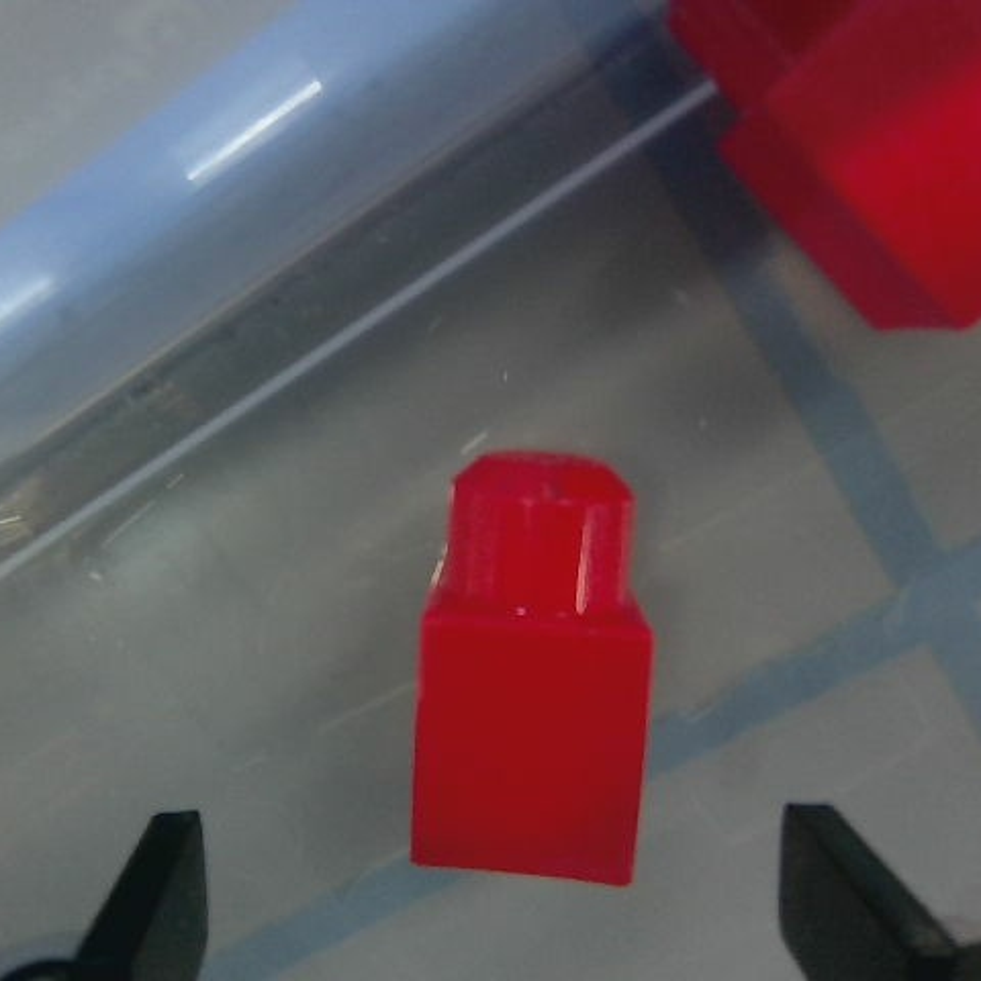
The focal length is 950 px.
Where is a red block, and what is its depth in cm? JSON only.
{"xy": [538, 642], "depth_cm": 12.6}
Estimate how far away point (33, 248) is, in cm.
9.4
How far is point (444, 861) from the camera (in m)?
0.131
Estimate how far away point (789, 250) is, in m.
0.147
